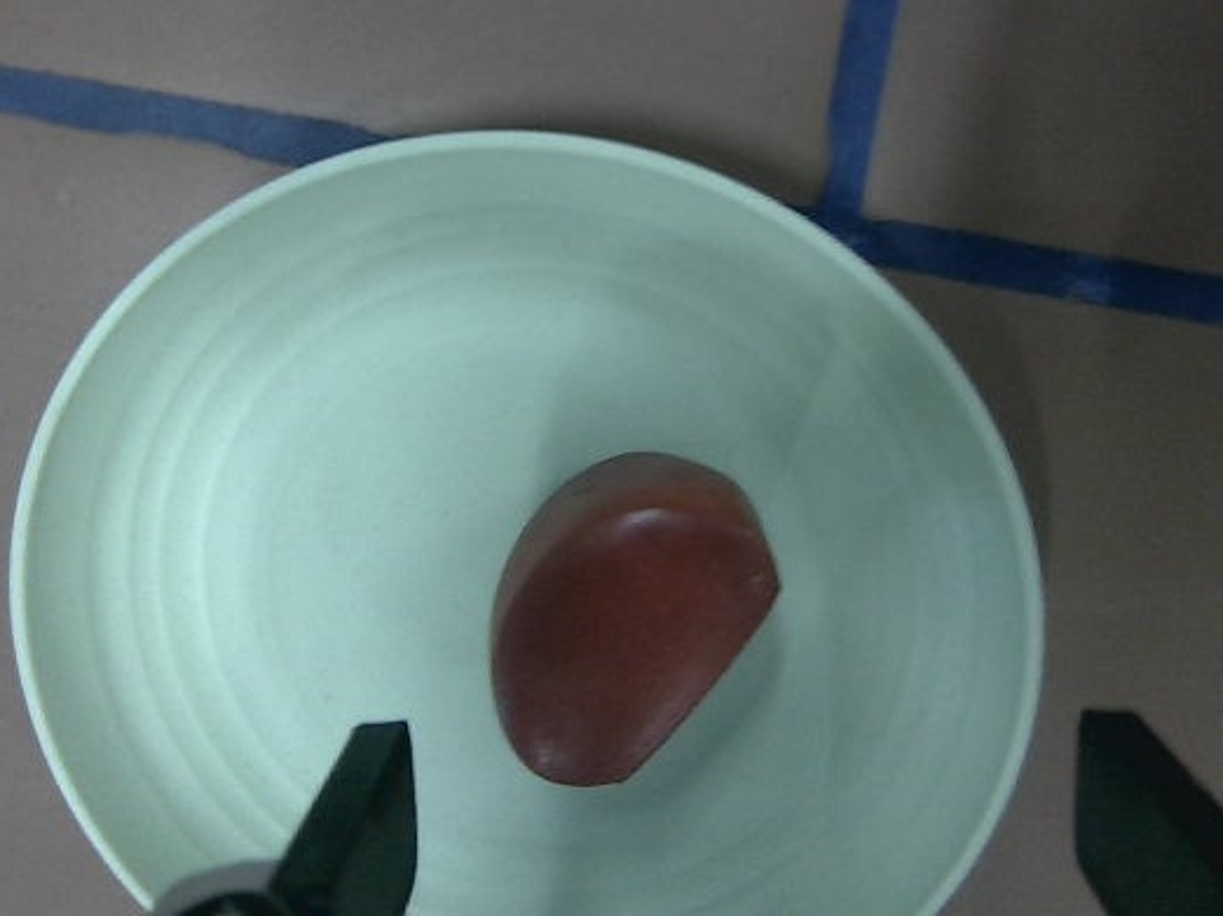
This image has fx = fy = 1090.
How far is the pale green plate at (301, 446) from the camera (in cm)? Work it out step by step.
Actual size ≈ 18.6 cm
Opposite edges: (17, 524), (1027, 524)
Size in pixels = 1027 − 17 = 1010 px
Depth = focal length × actual size ÷ size in pixels = 1090 × 18.6 ÷ 1010 = 20.1 cm
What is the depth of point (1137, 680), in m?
0.226
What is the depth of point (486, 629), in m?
0.225
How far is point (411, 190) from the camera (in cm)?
19.3
